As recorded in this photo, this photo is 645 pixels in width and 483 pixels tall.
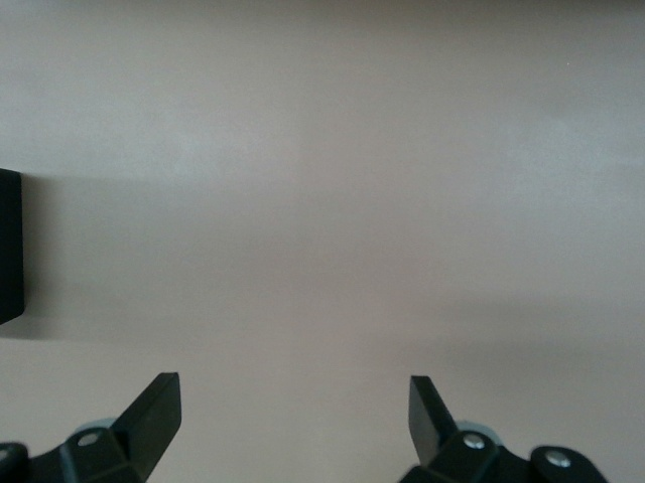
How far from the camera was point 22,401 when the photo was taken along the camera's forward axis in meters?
0.618

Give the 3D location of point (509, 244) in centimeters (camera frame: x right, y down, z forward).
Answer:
(26.6, 0.1, 56.1)

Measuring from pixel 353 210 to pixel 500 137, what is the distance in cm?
23.1

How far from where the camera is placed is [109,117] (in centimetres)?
56.5

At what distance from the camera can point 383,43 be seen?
1.768 feet

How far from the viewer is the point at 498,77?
1.764 feet

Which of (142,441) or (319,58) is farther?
(319,58)

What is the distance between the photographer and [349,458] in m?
0.605

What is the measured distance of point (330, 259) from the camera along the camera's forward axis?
1.882 ft

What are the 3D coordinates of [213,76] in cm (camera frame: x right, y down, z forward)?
(-16.0, -23.7, 55.3)

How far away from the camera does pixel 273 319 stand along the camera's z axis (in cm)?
58.7

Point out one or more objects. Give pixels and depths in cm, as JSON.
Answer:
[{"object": "box", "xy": [9, 248], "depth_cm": 55.9}]

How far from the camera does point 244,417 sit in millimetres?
605

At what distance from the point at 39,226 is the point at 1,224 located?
5.1 centimetres

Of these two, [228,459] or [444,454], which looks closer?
[444,454]

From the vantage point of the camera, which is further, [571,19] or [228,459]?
[228,459]

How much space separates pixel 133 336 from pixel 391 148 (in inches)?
18.98

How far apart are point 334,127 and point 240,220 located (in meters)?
0.191
